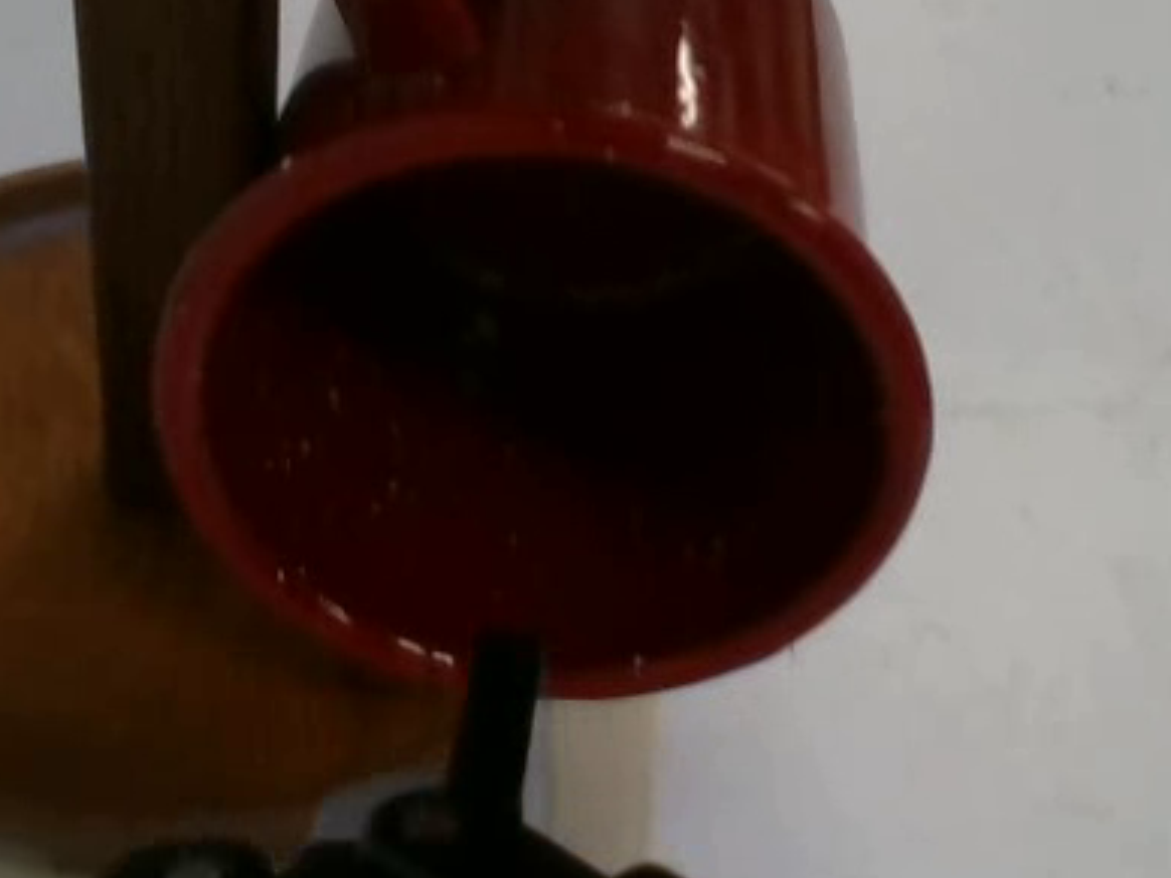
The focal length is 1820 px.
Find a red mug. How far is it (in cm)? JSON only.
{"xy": [547, 354], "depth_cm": 30.5}
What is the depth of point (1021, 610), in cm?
33.9
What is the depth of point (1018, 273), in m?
0.407
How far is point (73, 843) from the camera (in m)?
0.273
